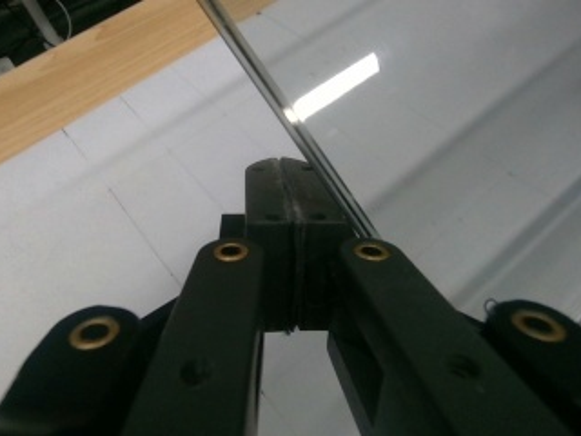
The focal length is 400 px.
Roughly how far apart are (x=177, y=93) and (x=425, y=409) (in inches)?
6.92

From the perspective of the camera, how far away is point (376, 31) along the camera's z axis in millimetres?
202

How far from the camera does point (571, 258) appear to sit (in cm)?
13.7

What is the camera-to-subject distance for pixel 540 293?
132 millimetres

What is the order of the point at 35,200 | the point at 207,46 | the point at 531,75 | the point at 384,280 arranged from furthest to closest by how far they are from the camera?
the point at 207,46, the point at 531,75, the point at 35,200, the point at 384,280

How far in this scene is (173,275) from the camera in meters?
0.14

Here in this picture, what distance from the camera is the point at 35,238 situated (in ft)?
0.49

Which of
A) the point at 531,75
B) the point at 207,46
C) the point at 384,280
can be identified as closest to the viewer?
the point at 384,280

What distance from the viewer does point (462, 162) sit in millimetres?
159

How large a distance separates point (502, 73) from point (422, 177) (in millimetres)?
70

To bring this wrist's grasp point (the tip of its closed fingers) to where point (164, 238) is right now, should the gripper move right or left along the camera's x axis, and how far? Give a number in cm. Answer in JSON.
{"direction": "left", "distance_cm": 4.4}

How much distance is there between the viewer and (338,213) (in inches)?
3.80

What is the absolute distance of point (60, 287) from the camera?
138mm

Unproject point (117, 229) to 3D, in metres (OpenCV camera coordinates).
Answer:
(-0.068, 0.005, 0.150)

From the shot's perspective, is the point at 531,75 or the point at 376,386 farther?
the point at 531,75

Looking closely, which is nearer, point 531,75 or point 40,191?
point 40,191

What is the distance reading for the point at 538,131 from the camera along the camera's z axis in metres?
0.17

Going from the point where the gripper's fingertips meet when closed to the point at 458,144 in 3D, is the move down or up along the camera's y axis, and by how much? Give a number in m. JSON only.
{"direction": "up", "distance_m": 0.025}

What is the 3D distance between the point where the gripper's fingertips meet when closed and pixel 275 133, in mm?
71

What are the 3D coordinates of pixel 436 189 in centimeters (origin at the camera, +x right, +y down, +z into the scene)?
(5.5, -1.1, 15.3)

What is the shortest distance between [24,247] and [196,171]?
0.07 meters

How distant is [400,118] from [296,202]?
9.3cm

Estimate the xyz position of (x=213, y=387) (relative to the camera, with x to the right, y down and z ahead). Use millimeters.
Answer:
(-10, 21, 48)

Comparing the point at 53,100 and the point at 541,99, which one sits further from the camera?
the point at 53,100

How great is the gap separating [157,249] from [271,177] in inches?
2.26

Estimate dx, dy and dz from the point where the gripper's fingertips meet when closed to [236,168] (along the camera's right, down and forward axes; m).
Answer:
(-0.018, -0.016, 0.055)

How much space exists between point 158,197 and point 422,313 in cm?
12.1
